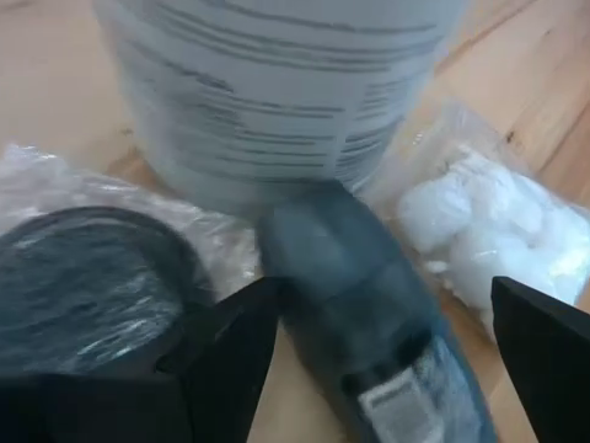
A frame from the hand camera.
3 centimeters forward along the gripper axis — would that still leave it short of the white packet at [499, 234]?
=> Yes
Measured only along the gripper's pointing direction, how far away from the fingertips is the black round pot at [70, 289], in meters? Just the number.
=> 0.005
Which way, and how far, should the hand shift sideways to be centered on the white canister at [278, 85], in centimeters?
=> left 2.8
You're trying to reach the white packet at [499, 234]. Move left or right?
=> right
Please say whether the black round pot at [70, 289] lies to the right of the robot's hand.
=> No
